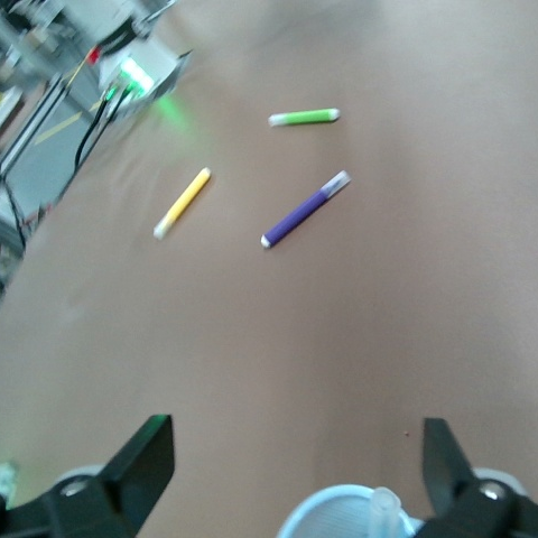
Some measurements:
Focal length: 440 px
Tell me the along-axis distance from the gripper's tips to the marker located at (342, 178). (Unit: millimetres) 384 millimetres
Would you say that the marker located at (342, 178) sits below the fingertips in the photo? no
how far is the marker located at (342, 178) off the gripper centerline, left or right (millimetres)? 28 millimetres to the right
